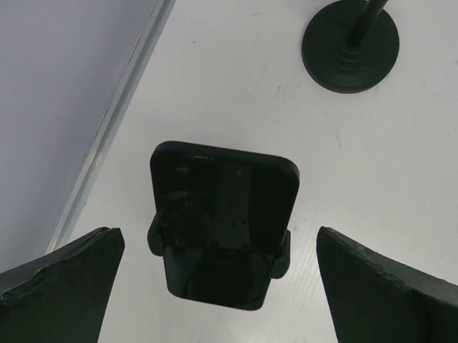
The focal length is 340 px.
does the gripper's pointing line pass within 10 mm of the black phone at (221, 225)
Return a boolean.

false

